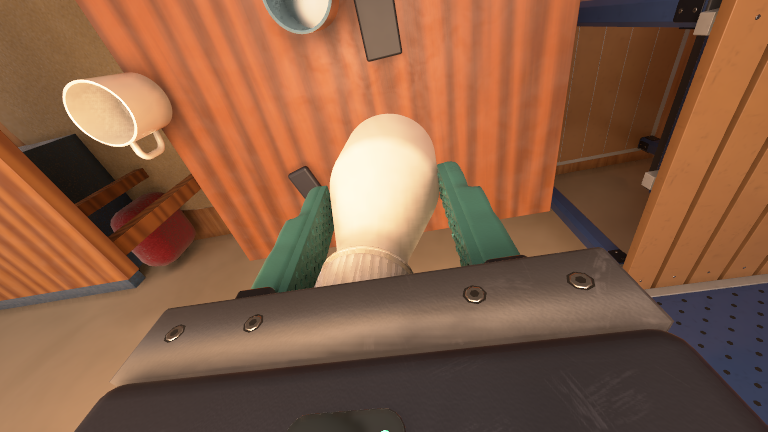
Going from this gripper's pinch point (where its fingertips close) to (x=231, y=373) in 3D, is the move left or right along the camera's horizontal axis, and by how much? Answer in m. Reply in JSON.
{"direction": "left", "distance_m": 0.031}

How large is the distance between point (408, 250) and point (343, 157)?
0.06 m

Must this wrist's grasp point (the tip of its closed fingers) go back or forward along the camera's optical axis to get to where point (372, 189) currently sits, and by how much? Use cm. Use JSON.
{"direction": "back", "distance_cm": 3.8}

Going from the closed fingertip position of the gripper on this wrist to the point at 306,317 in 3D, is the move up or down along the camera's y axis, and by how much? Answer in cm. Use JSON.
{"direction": "down", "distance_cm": 3.7}

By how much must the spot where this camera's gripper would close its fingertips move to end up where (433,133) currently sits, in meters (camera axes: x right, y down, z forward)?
(0.095, -0.145, 0.383)

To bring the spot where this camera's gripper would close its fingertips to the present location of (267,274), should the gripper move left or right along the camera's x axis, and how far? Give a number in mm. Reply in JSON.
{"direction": "left", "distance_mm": 41}

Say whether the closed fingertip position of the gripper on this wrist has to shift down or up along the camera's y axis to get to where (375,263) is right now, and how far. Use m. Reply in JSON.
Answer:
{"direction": "down", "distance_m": 0.028}

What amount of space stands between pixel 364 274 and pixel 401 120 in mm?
109

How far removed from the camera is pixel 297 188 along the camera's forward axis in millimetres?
589

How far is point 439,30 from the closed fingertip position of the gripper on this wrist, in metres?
0.41

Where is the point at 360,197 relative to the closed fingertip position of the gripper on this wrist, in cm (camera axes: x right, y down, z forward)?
(-1.0, 0.6, -4.0)

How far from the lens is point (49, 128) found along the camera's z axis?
1.26m

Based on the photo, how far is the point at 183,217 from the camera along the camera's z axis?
1.50 m

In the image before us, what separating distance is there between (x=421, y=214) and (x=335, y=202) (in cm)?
3.9

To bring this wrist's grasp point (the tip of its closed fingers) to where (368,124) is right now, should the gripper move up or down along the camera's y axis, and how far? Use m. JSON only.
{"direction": "up", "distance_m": 0.038}

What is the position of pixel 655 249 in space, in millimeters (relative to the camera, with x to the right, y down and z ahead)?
(574, 71, 587)

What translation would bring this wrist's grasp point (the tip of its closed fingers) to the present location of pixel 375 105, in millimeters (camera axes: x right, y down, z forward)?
(-16, -187, 354)

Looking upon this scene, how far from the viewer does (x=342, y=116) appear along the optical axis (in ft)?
1.70

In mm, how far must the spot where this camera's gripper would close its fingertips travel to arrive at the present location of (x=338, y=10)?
415

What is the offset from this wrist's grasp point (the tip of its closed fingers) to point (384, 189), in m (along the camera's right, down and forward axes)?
(0.000, 0.003, -0.038)
